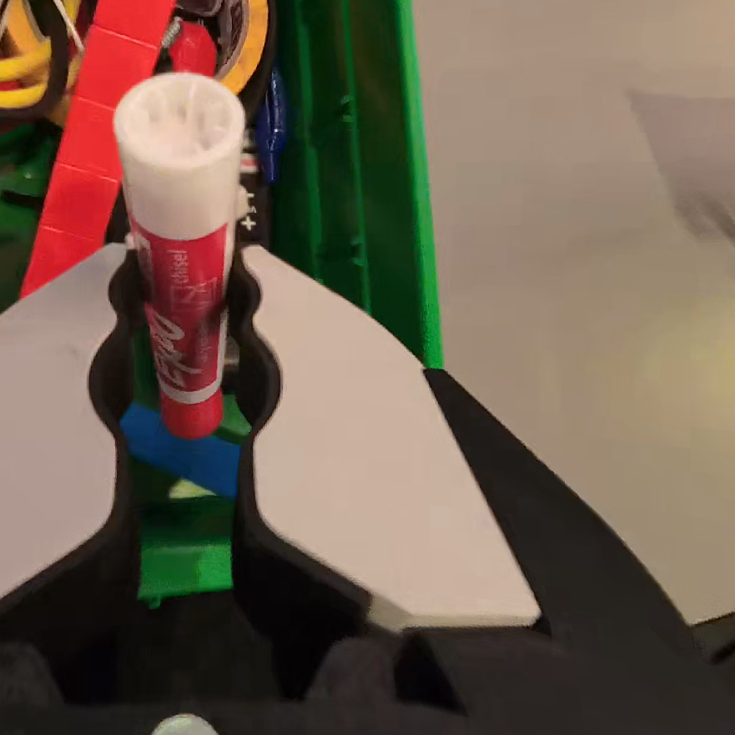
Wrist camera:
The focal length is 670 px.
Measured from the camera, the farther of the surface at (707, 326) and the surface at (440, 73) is the surface at (707, 326).
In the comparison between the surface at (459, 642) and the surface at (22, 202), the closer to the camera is the surface at (459, 642).
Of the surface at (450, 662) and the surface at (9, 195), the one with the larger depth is the surface at (9, 195).
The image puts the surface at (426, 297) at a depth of 19.2 cm.
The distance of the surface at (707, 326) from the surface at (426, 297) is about 30.0 cm.
